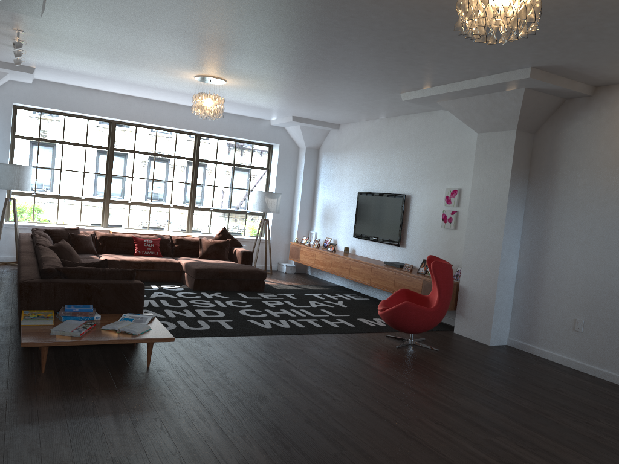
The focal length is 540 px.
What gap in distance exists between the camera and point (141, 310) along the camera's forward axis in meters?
5.07

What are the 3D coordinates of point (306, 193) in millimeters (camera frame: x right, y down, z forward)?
(-55, -789, 10854)

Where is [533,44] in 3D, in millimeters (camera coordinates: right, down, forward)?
(1891, -1585, 4527)

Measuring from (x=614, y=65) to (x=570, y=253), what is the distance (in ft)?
6.53

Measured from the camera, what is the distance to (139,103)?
944cm

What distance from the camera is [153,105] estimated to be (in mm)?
9555

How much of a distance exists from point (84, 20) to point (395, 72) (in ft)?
10.5

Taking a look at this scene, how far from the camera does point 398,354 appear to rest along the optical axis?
5522mm

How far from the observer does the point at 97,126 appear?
9.50 metres

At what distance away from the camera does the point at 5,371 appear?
3957mm

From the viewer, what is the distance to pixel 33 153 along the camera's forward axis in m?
9.04

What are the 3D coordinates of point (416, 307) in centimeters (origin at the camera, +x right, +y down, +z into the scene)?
(113, 79, 566)

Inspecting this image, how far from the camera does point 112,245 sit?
8.45 m

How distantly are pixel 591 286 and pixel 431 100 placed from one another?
2880 mm

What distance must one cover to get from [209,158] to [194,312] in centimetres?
474

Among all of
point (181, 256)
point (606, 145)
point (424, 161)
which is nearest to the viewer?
point (606, 145)

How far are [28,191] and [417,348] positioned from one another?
6.42m

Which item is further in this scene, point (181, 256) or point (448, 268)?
point (181, 256)

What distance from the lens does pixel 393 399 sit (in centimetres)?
421

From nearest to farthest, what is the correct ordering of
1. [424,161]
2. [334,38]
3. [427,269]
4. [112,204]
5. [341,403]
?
[341,403]
[334,38]
[427,269]
[424,161]
[112,204]

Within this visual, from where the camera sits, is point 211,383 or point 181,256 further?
point 181,256

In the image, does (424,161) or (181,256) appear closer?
(424,161)

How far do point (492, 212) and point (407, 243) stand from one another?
199 cm
